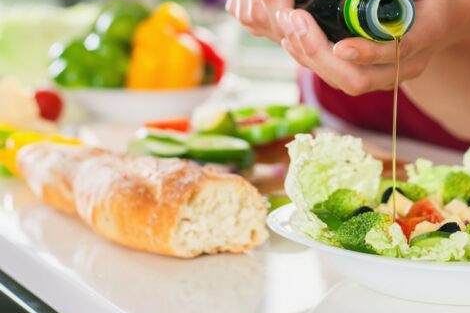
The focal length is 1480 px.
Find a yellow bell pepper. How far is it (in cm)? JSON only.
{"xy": [165, 52], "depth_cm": 188.2}
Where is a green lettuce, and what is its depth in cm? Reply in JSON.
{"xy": [327, 174], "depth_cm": 115.7}
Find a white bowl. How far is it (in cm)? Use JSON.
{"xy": [137, 103], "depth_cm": 182.6}
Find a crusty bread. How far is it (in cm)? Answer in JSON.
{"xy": [148, 199], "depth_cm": 121.7}
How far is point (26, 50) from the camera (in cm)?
220.1
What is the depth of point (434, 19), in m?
1.242
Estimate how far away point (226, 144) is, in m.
1.449
